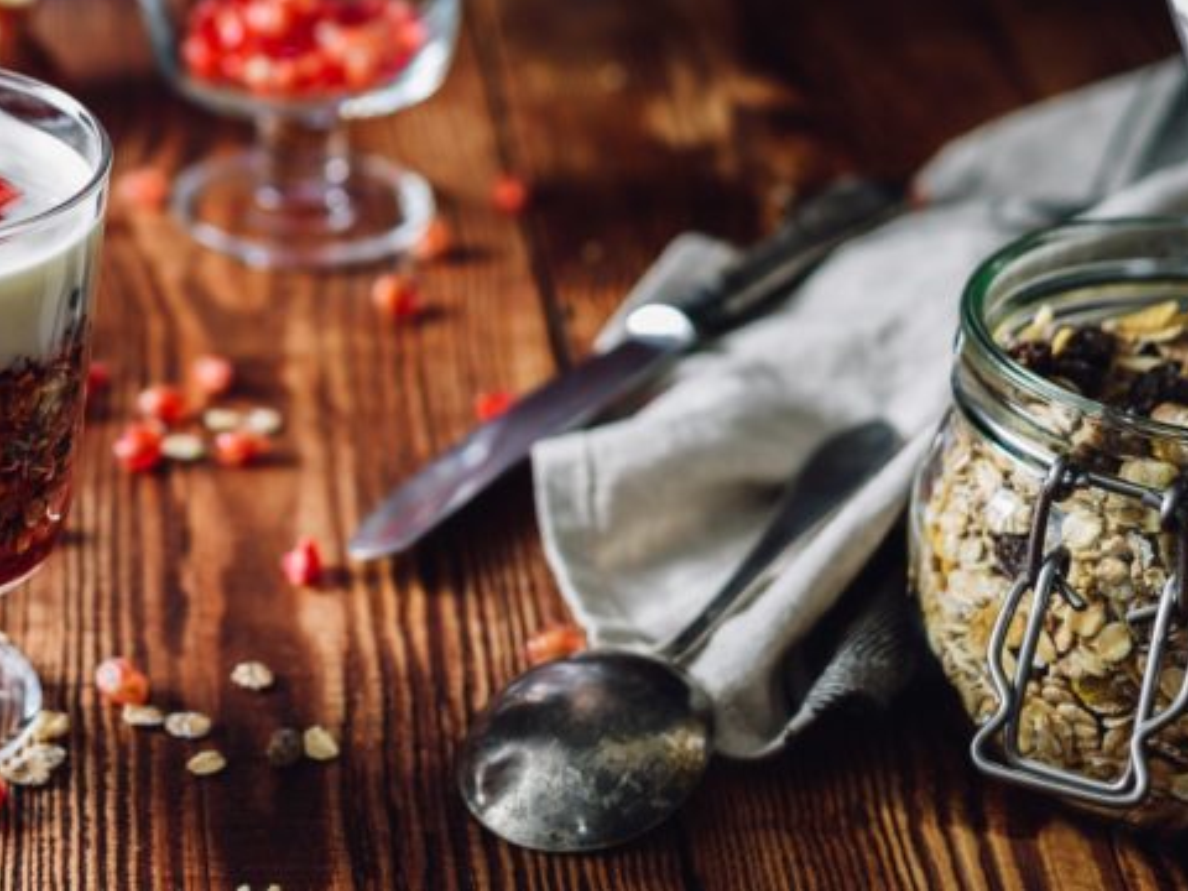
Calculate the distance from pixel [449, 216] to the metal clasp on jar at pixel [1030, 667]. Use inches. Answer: Around 10.6 in, point to point.
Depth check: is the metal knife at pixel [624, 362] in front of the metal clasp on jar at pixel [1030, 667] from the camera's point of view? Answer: No
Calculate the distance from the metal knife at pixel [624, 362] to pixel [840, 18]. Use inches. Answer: I'd say 9.6 in.
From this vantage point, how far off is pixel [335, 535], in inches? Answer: Depth: 31.8 in.
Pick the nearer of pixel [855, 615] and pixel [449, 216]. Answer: Looks like pixel [855, 615].
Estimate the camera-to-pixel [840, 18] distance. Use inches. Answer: Its depth is about 42.0 in.
